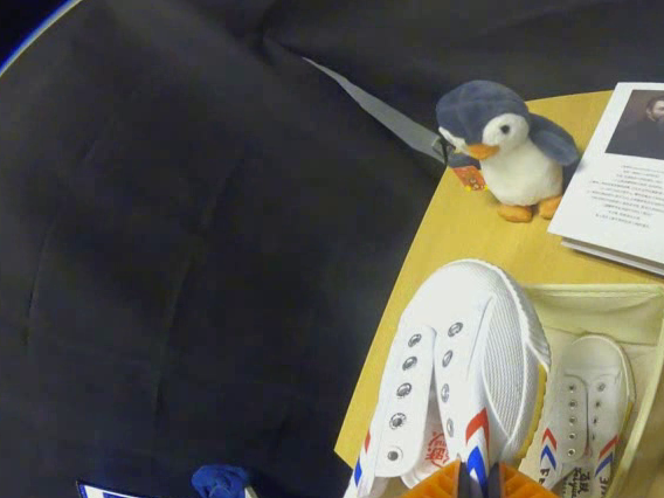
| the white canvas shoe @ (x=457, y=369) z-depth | 5.4 inches |
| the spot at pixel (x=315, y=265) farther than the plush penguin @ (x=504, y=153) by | 23.4 inches |
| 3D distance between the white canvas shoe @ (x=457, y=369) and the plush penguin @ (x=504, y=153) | 12.9 inches |
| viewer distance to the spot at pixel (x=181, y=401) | 33.8 inches |
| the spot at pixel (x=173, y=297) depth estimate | 33.4 inches |
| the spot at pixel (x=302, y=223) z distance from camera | 37.4 inches |
